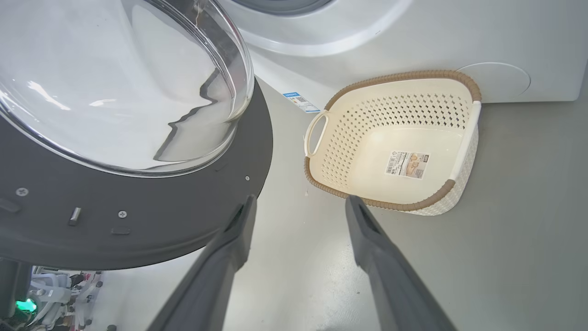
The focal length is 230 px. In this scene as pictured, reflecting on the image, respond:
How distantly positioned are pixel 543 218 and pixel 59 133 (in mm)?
611

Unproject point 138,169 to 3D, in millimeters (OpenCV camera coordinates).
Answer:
(-171, -16, 248)

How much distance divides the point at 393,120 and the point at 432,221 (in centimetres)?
24.2

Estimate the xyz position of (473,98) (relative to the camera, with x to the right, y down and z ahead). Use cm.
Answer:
(25.1, -11.9, 30.5)

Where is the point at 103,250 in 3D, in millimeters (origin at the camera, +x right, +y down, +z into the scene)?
(-177, 62, 206)

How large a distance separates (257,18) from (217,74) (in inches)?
9.28

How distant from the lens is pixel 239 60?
0.29 meters

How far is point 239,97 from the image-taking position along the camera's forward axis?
0.30 metres

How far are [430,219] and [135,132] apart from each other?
1.602 ft

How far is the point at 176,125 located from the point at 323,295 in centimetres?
47.7

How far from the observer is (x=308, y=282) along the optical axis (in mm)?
573

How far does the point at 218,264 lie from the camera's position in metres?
0.07

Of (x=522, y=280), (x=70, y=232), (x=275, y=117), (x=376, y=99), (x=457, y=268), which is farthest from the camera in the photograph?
(x=275, y=117)

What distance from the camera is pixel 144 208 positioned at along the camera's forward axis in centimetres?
24.2

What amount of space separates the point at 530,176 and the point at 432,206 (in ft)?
0.62

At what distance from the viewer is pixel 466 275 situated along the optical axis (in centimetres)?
36.2

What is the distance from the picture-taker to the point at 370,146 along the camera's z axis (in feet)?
1.88

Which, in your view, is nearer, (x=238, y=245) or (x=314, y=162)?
(x=238, y=245)

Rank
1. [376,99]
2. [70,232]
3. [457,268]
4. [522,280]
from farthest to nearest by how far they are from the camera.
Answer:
[376,99], [457,268], [522,280], [70,232]

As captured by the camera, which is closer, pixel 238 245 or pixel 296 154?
pixel 238 245

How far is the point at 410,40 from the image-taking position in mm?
328

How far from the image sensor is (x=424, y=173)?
460 millimetres

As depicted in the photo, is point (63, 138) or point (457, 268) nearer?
point (63, 138)
